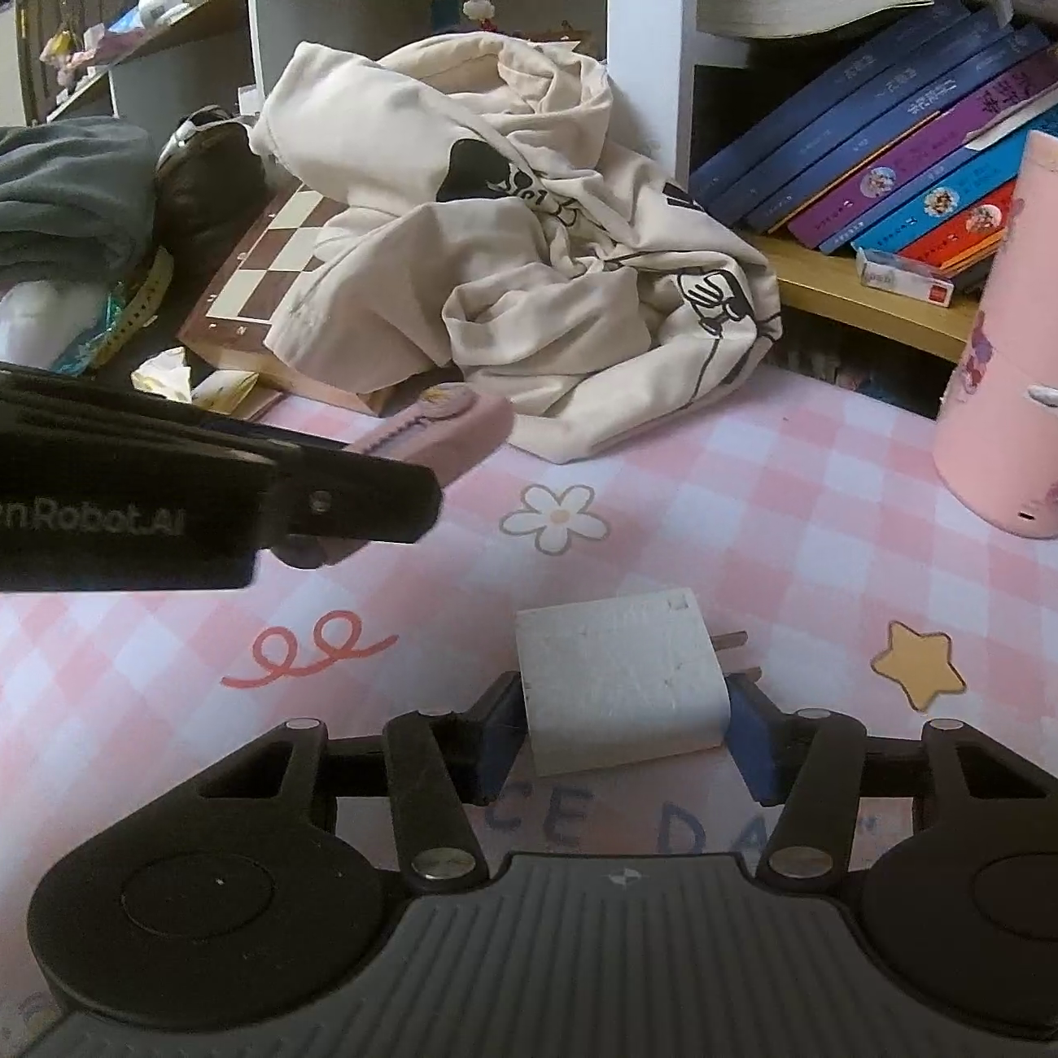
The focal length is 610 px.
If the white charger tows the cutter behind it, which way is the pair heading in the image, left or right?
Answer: right
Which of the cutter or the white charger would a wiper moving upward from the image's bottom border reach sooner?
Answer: the white charger
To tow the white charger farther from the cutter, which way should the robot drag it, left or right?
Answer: right
